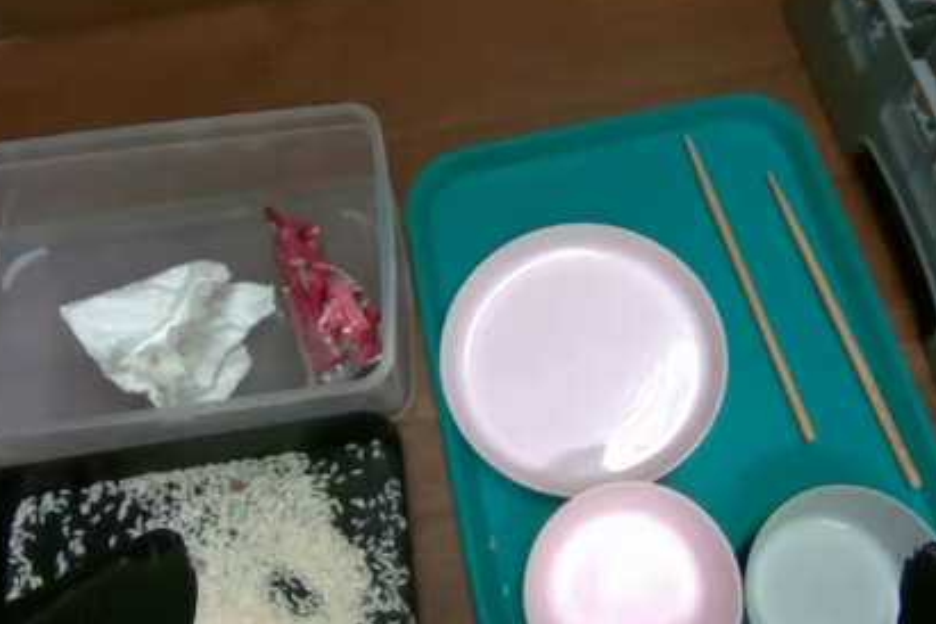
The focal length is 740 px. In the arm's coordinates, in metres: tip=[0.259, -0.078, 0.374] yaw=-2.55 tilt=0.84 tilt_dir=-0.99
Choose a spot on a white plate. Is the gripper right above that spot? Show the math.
White plate: pixel (581, 363)
Going straight down, the gripper lands at: (539, 600)
Gap right in the picture ~ 0.026 m
Gap up in the picture ~ 0.149 m
Picture right, in the arm's axes = (cos(yaw), sin(yaw)) = (cos(-2.55), sin(-2.55)) = (-0.830, -0.558)
Picture up, in the arm's axes = (-sin(yaw), cos(yaw)) = (0.558, -0.830)
Move = gap right * picture right + gap up * picture up = 0.026 * (-0.830, -0.558) + 0.149 * (0.558, -0.830) = (0.062, -0.138) m
New position = tip + move = (0.259, -0.078) + (0.062, -0.138) = (0.321, -0.216) m
Distance to move = sqrt(0.062**2 + (-0.138)**2) = 0.151 m
Lined up (within 0.02 m)? 0.151 >= 0.02, so no
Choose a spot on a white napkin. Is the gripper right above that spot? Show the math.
White napkin: pixel (162, 329)
Going straight down, the gripper lands at: (539, 600)
Gap right in the picture ~ -0.235 m
Gap up in the picture ~ 0.153 m
Picture right, in the arm's axes = (cos(yaw), sin(yaw)) = (cos(-2.55), sin(-2.55)) = (-0.830, -0.558)
Picture up, in the arm's axes = (-sin(yaw), cos(yaw)) = (0.558, -0.830)
Move = gap right * picture right + gap up * picture up = -0.235 * (-0.830, -0.558) + 0.153 * (0.558, -0.830) = (0.280, 0.004) m
New position = tip + move = (0.259, -0.078) + (0.280, 0.004) = (0.539, -0.074) m
Distance to move = sqrt(0.280**2 + 0.004**2) = 0.280 m
Lined up (within 0.02 m)? 0.280 >= 0.02, so no
